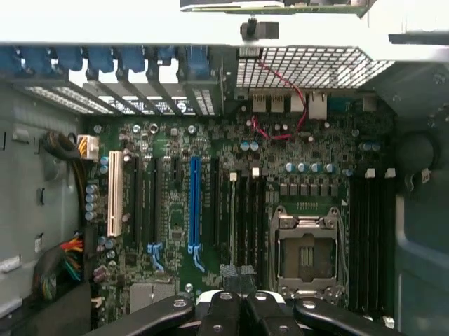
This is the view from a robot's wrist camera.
Measure how far the point at x=410, y=92 and the motherboard at x=211, y=210 are from each other. (Unit: cm) Tell me briefly.
Answer: About 20.2 centimetres.
Check whether the distance from the camera to the motherboard at x=211, y=210 exceeds 10 centimetres. Answer yes or no.
Answer: Yes.
depth of the point at x=79, y=278
(Unit: cm) Tell me briefly.
Answer: That's 26.6 centimetres.
Say which is more distant from the camera: the point at x=297, y=193 or the point at x=410, y=92. Tell me briefly.
Answer: It's the point at x=297, y=193.
Work out which of the point at x=40, y=21 and the point at x=129, y=122 is closer to the camera. Tell me briefly.
Answer: The point at x=40, y=21 is the nearer one.
Give me the depth of the point at x=83, y=128. (Unit: cm) Tell me briefly.
Answer: The depth is 29.6 centimetres.
Distance between the point at x=129, y=122 and the point at x=395, y=40 please
(Unit: cm) Tell me briefly.
Answer: Estimated: 24.3 centimetres.
